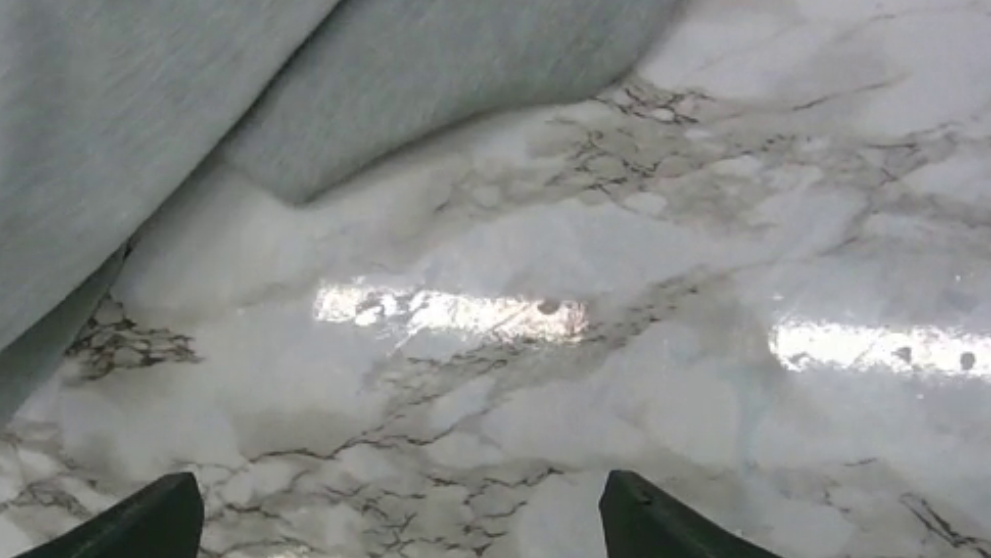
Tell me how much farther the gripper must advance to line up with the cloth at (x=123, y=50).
It's 8.8 in.
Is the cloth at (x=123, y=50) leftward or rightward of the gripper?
Left, no doubt.
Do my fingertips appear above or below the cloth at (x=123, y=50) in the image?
In the image, the fingertips are below the cloth at (x=123, y=50).
